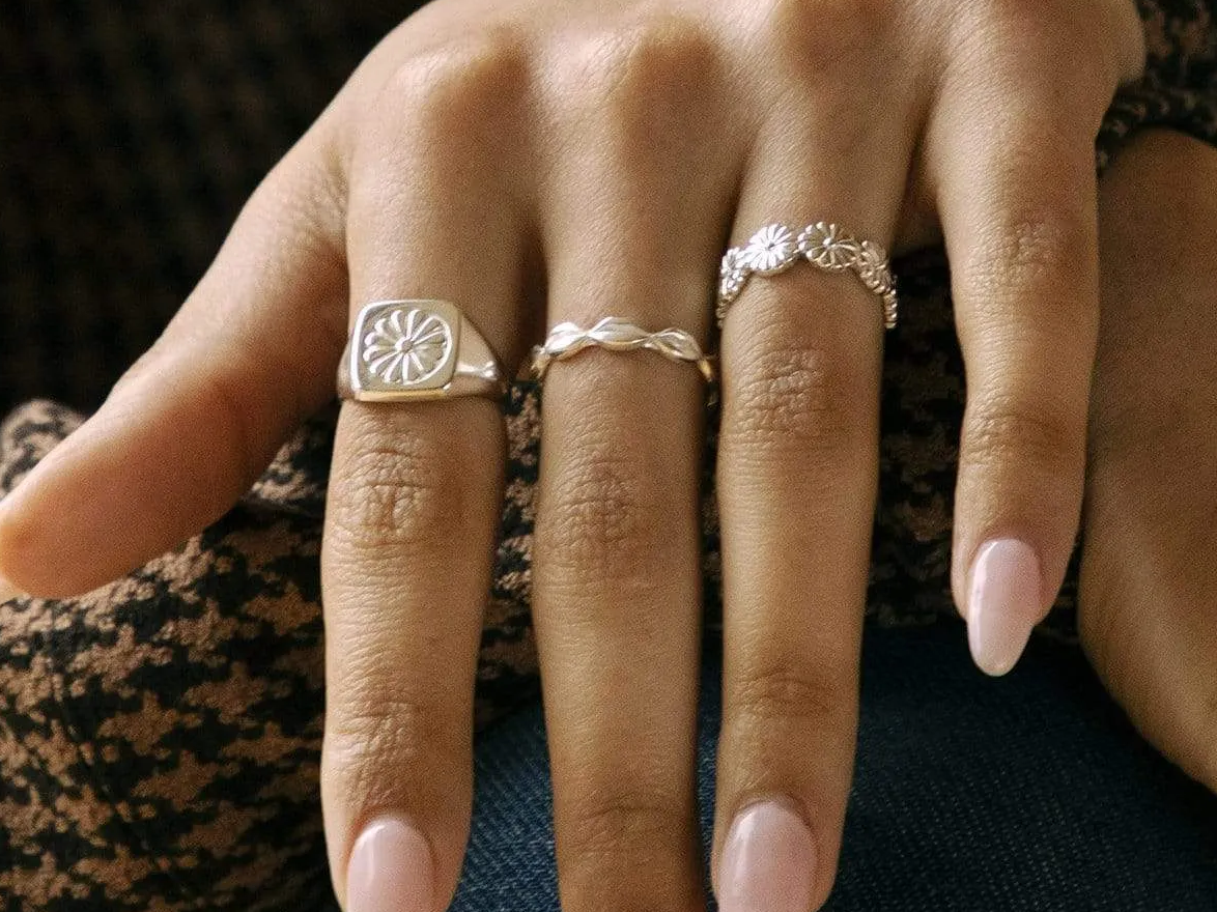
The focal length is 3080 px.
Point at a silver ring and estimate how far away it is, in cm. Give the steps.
Location: (618, 342)
Opposite edges: (533, 346), (703, 346)
Apparent size = 703 - 533 = 170 px
Physical size ≈ 1.9 cm
Depth = focal length × physical size / apparent size = 3080 × 1.9 / 170 = 34.4 cm
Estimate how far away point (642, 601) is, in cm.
32.9
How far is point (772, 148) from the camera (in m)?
0.358
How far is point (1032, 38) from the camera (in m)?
0.359
